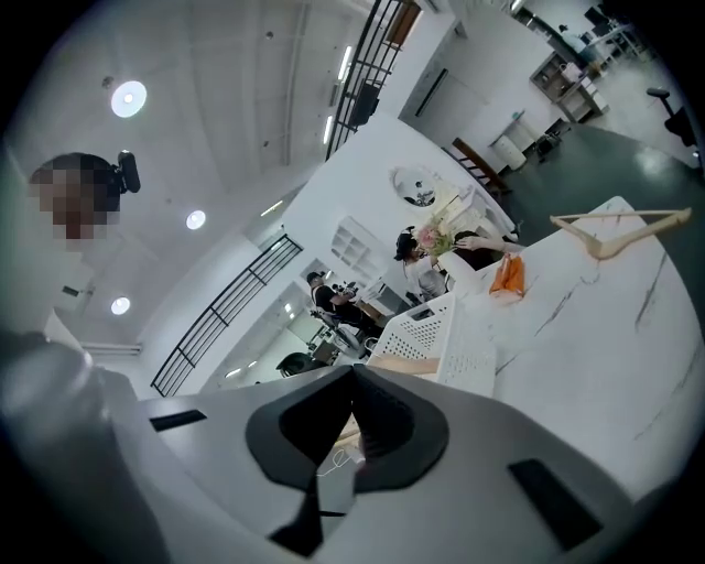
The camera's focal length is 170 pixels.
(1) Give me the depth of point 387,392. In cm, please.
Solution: roughly 7.4 cm
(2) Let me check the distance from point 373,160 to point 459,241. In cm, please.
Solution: roughly 168.7 cm
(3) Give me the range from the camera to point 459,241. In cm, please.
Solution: roughly 81.4 cm
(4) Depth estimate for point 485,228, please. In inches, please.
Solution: roughly 49.4 in
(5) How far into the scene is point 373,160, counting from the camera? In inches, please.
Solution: roughly 71.2 in
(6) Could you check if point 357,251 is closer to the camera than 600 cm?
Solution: yes
